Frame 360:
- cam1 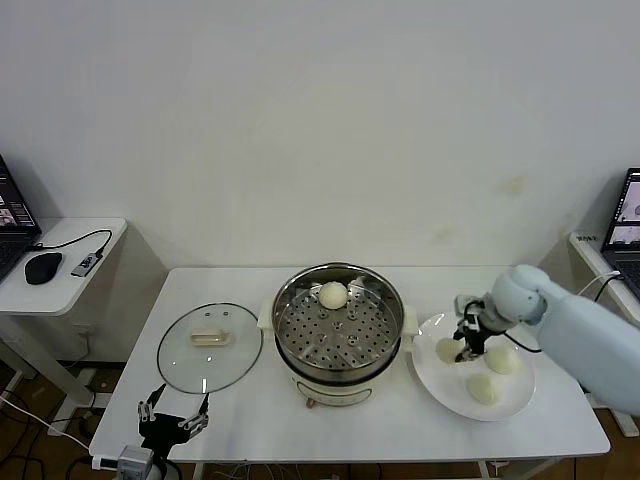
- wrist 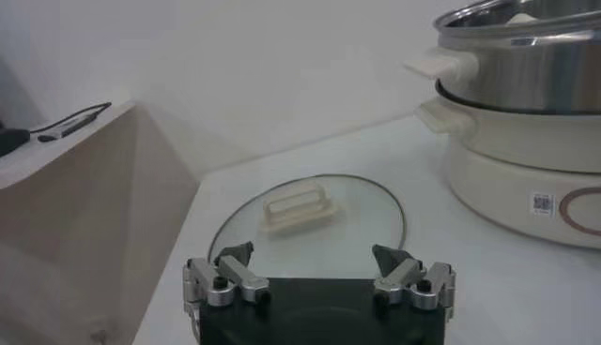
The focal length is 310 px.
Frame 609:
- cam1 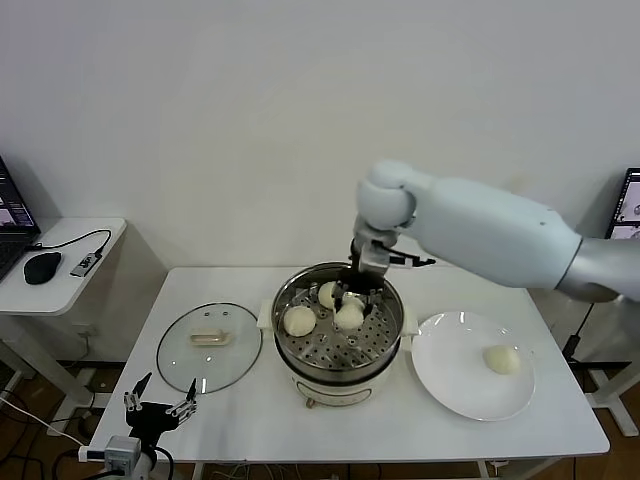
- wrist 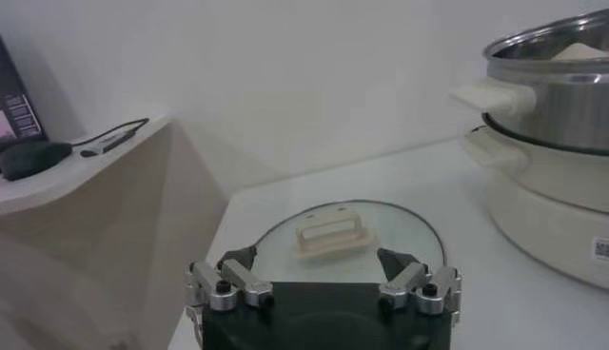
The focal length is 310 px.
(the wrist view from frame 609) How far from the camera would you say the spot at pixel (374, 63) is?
595 millimeters.
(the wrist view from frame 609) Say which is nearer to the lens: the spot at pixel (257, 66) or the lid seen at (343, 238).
The lid seen at (343, 238).
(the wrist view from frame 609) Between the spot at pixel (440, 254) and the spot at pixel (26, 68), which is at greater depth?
The spot at pixel (26, 68).
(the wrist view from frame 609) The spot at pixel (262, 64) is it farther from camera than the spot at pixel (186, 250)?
No.
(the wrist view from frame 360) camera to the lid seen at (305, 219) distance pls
409 millimeters.
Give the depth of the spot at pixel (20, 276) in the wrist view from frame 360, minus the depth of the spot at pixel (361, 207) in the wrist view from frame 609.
291 millimeters.
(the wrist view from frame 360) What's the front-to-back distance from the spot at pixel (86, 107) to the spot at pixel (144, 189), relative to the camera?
99 millimeters.
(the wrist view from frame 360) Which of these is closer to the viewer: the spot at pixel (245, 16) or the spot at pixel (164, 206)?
The spot at pixel (245, 16).
